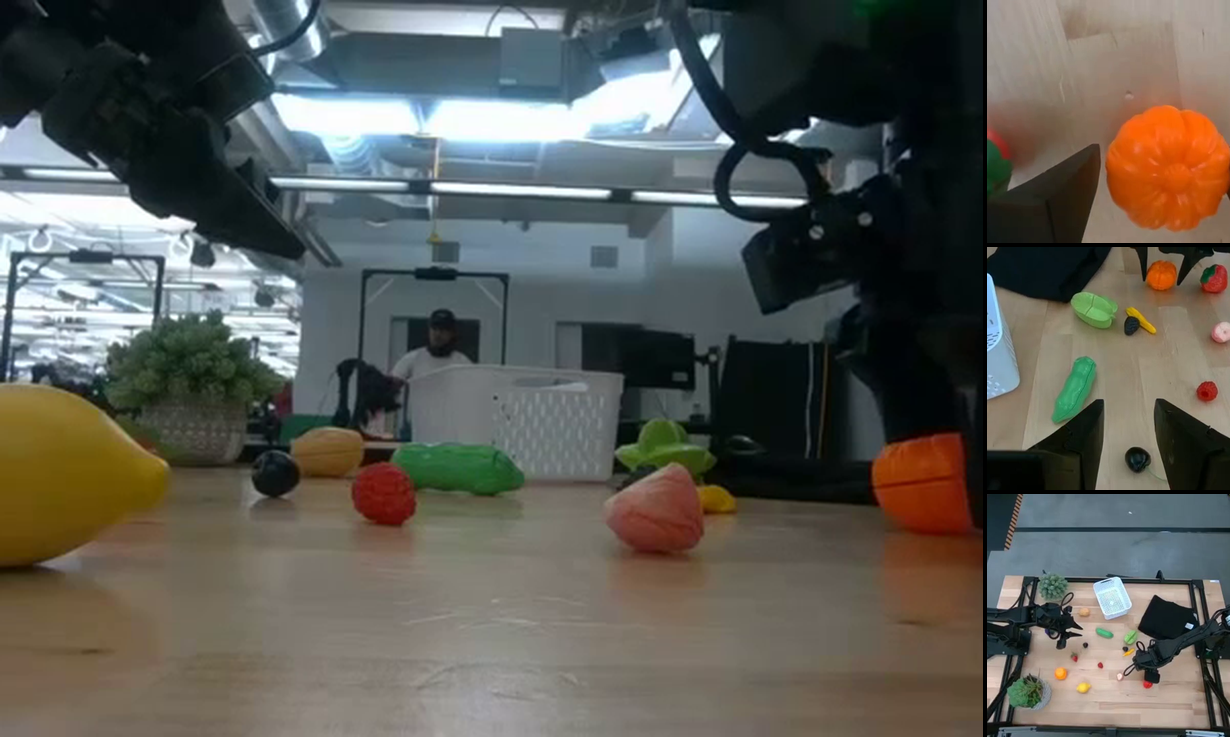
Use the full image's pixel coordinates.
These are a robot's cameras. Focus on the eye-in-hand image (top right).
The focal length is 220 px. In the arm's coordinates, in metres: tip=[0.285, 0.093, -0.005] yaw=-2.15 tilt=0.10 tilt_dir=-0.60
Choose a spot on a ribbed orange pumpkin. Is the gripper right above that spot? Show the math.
Ribbed orange pumpkin: pixel (1167, 166)
Where the gripper would land: (1162, 157)
Error right in the image ≈ 0.000 m
Error up in the image ≈ 0.007 m (as if seen from straight overhead; perspective puts the point's pixel below the landing spot)
Image right, in the arm's axes = (cos(yaw), sin(yaw)) = (cos(-2.15), sin(-2.15)) = (-0.547, -0.837)
Image up, in the arm's axes = (-sin(yaw), cos(yaw)) = (0.837, -0.547)
Move = error right · image right + error up · image up = 0.000 · (-0.547, -0.837) + 0.007 · (0.837, -0.547) = (0.006, -0.004) m
New position = tip + move = (0.285, 0.093) + (0.006, -0.004) = (0.291, 0.089) m
Distance to move = √(0.006² + (-0.004)²) = 0.007 m
Lined up (within 0.02 m)? 0.007 < 0.02, so yes
